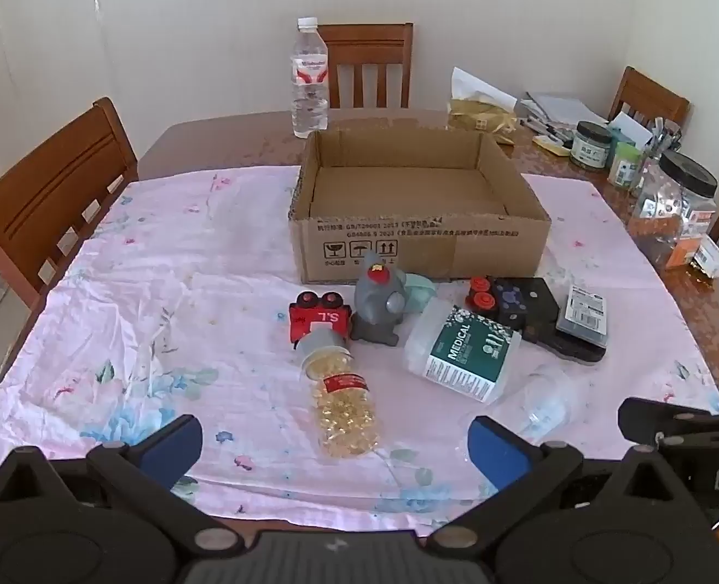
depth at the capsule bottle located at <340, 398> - 26.8 centimeters
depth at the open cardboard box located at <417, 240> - 37.3 centimeters
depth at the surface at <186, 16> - 109.4 centimeters
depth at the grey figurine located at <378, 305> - 30.9 centimeters
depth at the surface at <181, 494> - 24.1 centimeters
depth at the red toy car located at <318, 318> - 33.6 centimeters
